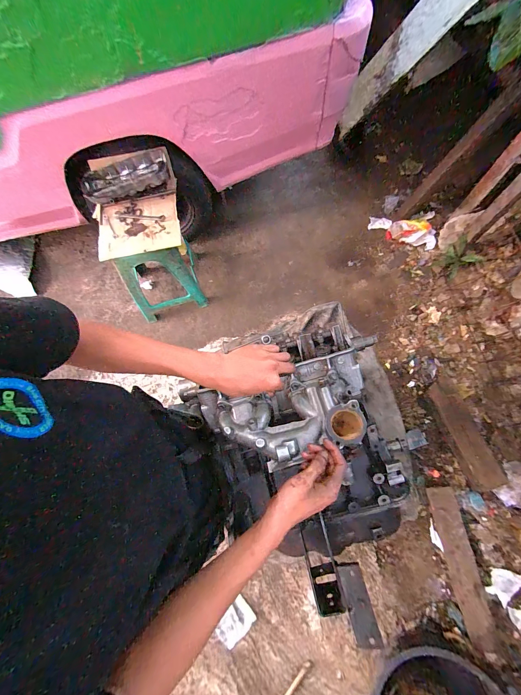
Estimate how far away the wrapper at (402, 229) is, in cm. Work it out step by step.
Edges: (368, 229), (431, 224)
Physical size ≈ 34.2 cm
Size in pixels = sqrt((431 - 368)^2 + (229 - 224)^2) = 63 px
Focal length ≈ 280 px
Depth = focal length * physical size / size in pixels = 280 * 34.2 / 63 = 152.0 cm
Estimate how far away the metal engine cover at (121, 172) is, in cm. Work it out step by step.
Edges: (81, 188), (170, 166)
Physical size ≈ 35.2 cm
Size in pixels = sqrt((170 - 81)^2 + (188 - 166)^2) = 92 px
Depth = focal length * physical size / size in pixels = 280 * 35.2 / 92 = 107.1 cm
